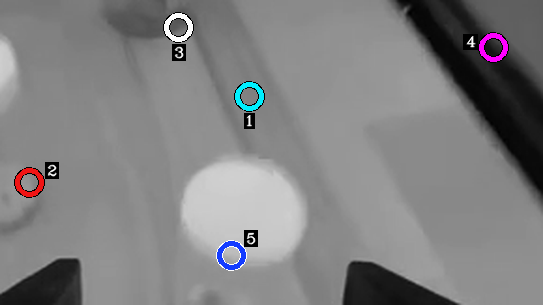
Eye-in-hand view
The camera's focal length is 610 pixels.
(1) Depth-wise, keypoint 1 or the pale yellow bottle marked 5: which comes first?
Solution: The pale yellow bottle marked 5.
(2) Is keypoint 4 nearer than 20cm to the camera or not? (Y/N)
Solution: N.
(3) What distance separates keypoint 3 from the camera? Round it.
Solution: About 25cm.
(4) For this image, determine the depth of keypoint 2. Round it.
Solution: About 17cm.
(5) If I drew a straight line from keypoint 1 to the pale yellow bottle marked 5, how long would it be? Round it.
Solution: About 12cm.
